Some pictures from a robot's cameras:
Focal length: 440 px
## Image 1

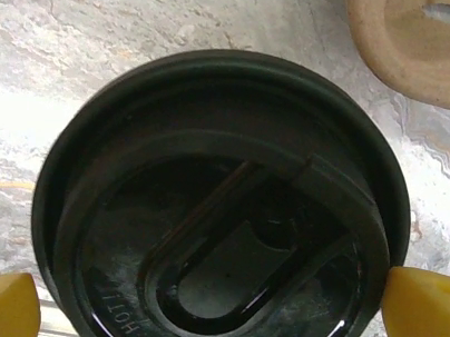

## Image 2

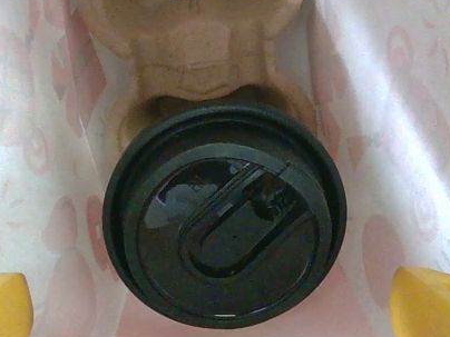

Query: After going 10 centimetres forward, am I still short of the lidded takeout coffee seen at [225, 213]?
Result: No.
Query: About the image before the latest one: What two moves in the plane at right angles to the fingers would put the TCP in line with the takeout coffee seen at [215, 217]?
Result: 0.1 centimetres to the right, then 2.2 centimetres up.
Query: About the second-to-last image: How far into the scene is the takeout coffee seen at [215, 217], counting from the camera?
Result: 8.1 centimetres.
